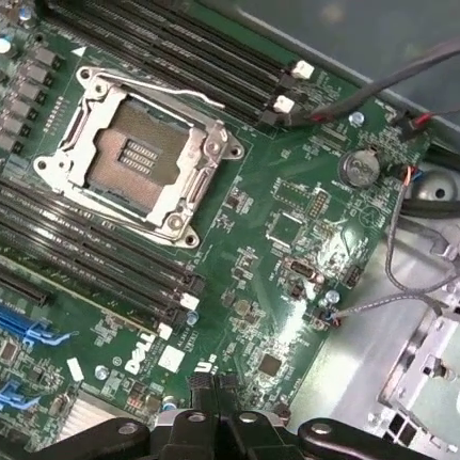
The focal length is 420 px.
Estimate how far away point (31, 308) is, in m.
0.24
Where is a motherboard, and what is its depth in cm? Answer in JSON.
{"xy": [97, 218], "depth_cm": 23.9}
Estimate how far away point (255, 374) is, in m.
0.25
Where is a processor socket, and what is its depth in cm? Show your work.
Location: (137, 159)
Endpoints: (73, 117), (209, 183)
Span in pixels = sqrt((209 - 73)**2 + (183 - 117)**2) = 151 px
True span ~ 8.3 cm
Distance = focal length * true span / span in pixels = 420 * 8.3 / 151 = 23.1 cm
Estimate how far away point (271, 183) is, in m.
0.24
